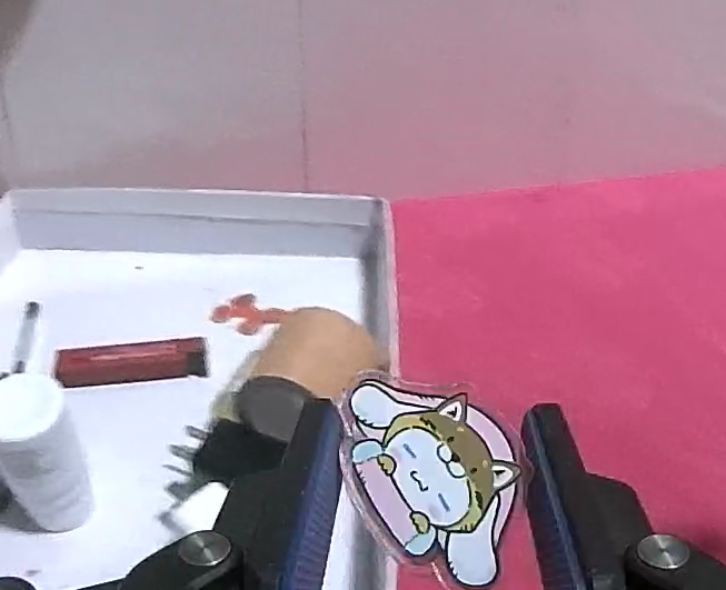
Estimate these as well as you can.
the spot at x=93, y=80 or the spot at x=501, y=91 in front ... the spot at x=93, y=80
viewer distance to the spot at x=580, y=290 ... 39.2 centimeters
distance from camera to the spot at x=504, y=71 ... 44.7 centimeters
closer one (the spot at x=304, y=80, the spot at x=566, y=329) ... the spot at x=566, y=329
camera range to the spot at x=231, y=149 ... 43.5 centimeters
